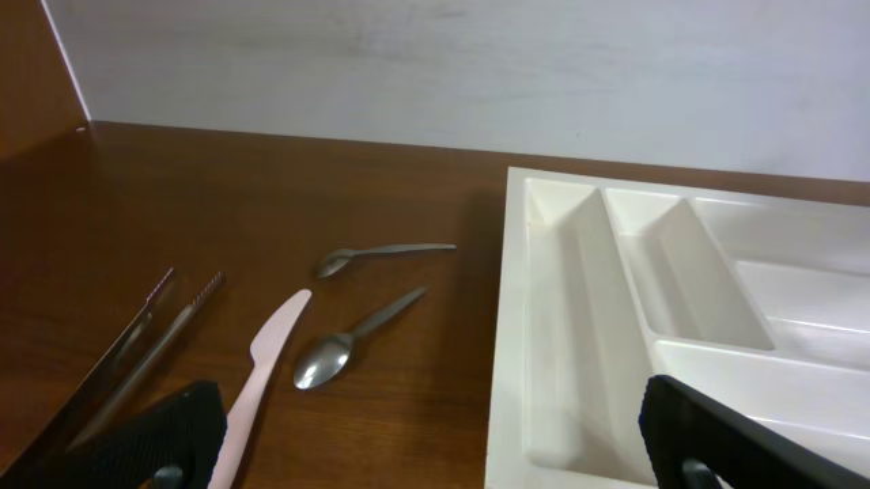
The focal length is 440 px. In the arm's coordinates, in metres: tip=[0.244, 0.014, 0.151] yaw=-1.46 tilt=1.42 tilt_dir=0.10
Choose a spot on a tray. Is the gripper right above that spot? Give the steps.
Tray: pixel (696, 284)
Where the gripper would land: below the image
Gap right in the image ≈ 0.231 m
Gap up in the image ≈ 0.230 m
Image right, in the arm's axes = (cos(yaw), sin(yaw)) = (cos(-1.46), sin(-1.46)) = (0.111, -0.994)
Image up, in the arm's axes = (-sin(yaw), cos(yaw)) = (0.994, 0.111)
Move = gap right · image right + gap up · image up = 0.231 · (0.111, -0.994) + 0.230 · (0.994, 0.111) = (0.254, -0.204) m
Target = tip + move = (0.244, 0.014) + (0.254, -0.204) = (0.498, -0.190) m
Length of the move = √(0.254² + (-0.204)²) = 0.326 m
Lined up (within 0.02 m)? 0.326 ≥ 0.02, so no
